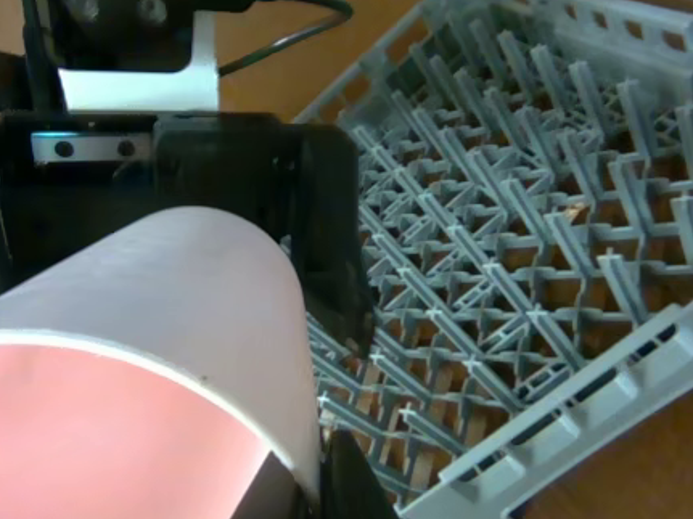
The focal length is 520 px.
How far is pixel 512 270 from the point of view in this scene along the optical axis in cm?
47.4

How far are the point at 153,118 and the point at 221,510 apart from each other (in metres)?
0.127

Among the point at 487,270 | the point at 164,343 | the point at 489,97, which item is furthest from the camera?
the point at 489,97

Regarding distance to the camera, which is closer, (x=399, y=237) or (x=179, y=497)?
(x=179, y=497)

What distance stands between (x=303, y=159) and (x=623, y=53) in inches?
15.87

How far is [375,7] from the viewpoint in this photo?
79.9 centimetres

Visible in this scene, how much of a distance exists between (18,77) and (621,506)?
0.414 meters

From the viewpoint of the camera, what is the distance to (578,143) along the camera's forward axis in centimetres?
40.9

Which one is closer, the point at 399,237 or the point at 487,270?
the point at 487,270

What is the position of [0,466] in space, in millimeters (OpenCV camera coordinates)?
(-67, 40, 96)

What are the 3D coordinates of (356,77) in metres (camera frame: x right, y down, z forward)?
(0.011, -0.226, 0.652)

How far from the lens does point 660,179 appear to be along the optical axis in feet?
1.373

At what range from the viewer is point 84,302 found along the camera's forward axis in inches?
2.84

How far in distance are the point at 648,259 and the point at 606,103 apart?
175 mm

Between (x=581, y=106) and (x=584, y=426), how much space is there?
1.076 ft

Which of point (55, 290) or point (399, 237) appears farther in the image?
point (399, 237)

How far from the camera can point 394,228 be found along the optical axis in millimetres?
577

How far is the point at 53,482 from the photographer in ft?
0.334

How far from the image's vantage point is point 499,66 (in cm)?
59.1

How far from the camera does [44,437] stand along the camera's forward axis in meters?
0.103

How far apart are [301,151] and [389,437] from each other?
0.321 metres

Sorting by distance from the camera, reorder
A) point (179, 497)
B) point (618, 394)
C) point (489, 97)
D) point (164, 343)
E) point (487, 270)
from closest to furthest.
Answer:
point (164, 343)
point (179, 497)
point (618, 394)
point (487, 270)
point (489, 97)

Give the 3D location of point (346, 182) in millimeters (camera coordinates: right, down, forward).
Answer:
(0, -26, 178)
